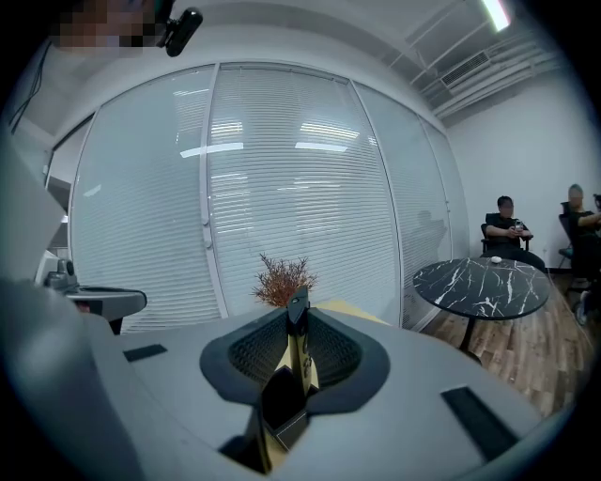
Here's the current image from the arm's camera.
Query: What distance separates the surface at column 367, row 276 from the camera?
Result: The camera is 0.785 metres from the surface at column 367, row 276.
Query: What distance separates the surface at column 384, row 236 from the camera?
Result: The camera is 0.830 metres from the surface at column 384, row 236.
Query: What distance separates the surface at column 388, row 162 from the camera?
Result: The camera is 0.860 metres from the surface at column 388, row 162.
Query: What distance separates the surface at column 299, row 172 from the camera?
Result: The camera is 0.680 metres from the surface at column 299, row 172.
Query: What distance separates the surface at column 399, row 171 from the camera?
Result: The camera is 0.892 metres from the surface at column 399, row 171.
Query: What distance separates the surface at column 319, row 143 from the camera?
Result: The camera is 0.720 metres from the surface at column 319, row 143.
